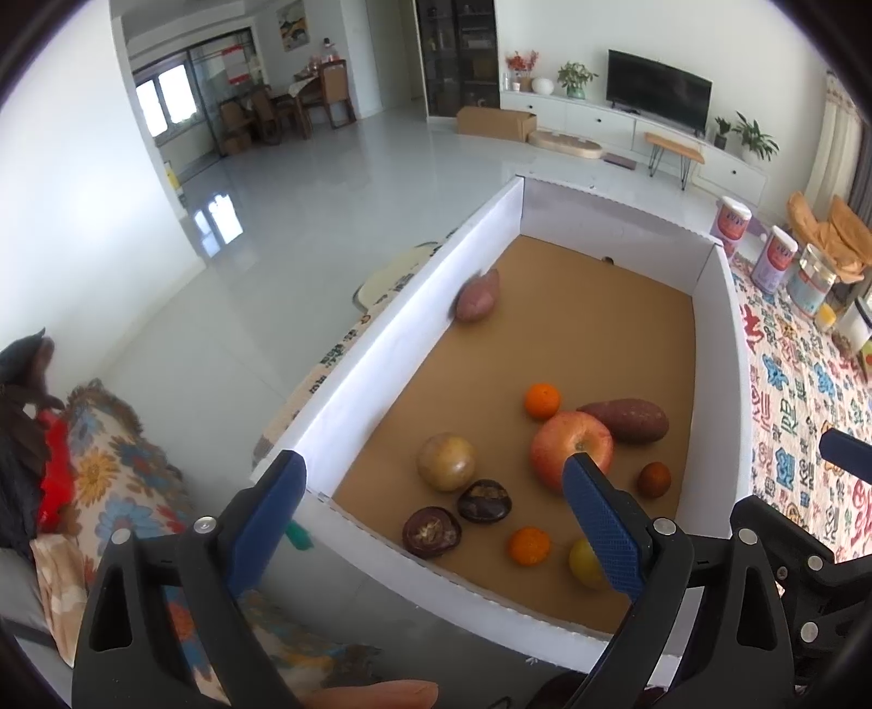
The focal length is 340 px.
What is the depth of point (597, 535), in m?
0.08
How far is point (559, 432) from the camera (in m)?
0.23
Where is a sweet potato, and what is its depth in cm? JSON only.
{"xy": [631, 419], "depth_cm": 24.9}
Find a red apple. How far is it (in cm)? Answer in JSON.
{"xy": [567, 434], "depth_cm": 22.9}
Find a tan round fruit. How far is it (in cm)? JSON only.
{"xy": [446, 458], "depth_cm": 24.3}
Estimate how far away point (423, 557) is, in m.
0.22
